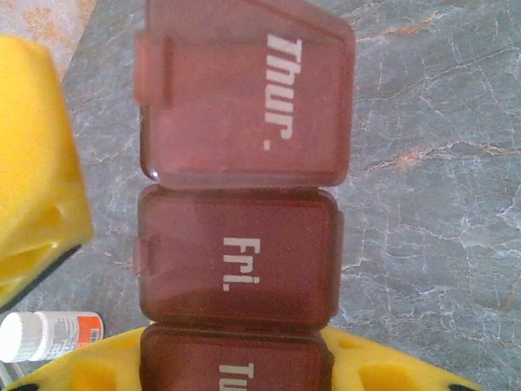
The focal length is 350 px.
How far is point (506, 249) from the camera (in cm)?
19.0
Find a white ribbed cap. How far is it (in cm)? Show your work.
Position in the image: (20, 329)
Opposite edges: (19, 313), (19, 360)
Size in pixels = 360 - 313 = 47 px
True size ≈ 3.9 cm
Distance = focal length × true size / size in pixels = 350 × 3.9 / 47 = 29.0 cm
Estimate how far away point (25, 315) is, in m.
0.30
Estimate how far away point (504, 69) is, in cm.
21.1
